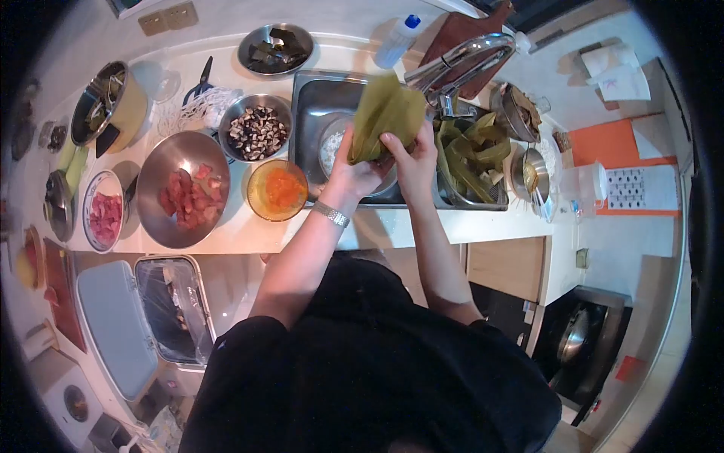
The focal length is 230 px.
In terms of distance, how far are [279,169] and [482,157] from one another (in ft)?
2.23

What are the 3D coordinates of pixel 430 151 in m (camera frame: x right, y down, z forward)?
(0.112, -0.112, 0.313)

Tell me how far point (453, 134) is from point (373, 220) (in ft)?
1.53

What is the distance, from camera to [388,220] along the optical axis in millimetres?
573

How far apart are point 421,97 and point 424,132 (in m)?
0.06

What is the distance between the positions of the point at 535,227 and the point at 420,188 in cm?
81.9

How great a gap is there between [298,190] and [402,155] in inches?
10.10

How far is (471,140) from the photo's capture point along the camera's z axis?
2.487 ft

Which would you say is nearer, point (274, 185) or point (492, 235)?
point (274, 185)

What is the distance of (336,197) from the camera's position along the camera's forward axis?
343 mm

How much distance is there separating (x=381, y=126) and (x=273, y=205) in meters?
0.30

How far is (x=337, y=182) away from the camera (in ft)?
1.13

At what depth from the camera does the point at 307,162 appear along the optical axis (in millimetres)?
773

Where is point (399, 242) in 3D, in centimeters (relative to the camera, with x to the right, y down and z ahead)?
(11.7, 3.9, 58.7)

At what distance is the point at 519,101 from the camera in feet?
1.80

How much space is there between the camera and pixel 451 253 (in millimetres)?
366

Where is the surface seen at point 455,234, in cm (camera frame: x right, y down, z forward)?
(30.6, 2.0, 65.6)

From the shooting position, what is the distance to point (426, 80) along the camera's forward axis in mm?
371

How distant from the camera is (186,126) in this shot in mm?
427
